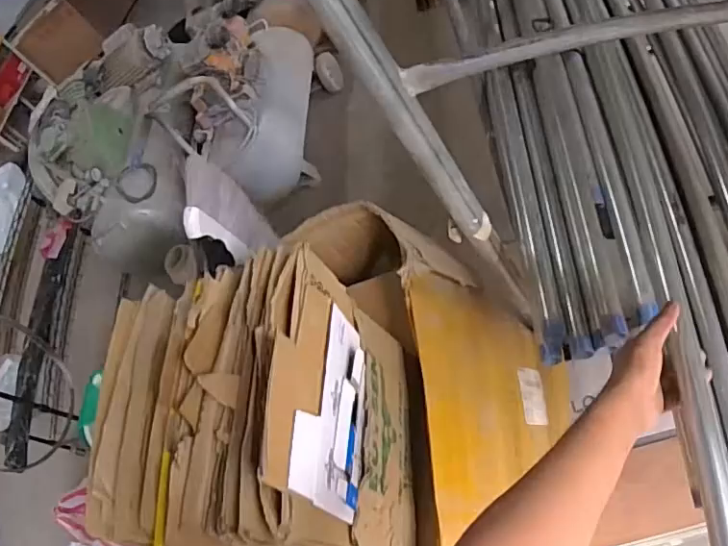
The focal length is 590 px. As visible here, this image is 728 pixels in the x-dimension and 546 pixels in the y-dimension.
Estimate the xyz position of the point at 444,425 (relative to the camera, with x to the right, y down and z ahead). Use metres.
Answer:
(0.114, 0.220, 0.832)

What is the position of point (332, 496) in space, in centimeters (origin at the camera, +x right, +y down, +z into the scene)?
(-4.3, 24.2, 62.6)

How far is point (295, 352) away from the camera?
0.633m

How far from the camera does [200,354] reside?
70.7cm

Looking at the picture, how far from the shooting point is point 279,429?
572 millimetres

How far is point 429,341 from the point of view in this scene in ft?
2.926

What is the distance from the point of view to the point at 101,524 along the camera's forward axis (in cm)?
69.9

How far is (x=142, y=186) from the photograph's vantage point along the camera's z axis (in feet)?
5.907

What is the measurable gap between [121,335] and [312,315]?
34.6cm

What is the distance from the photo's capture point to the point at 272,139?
174.5 centimetres

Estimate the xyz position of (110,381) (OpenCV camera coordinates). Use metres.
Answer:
(-0.381, 0.132, 0.800)

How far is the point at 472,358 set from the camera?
0.936 m

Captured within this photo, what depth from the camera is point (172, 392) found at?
722 millimetres
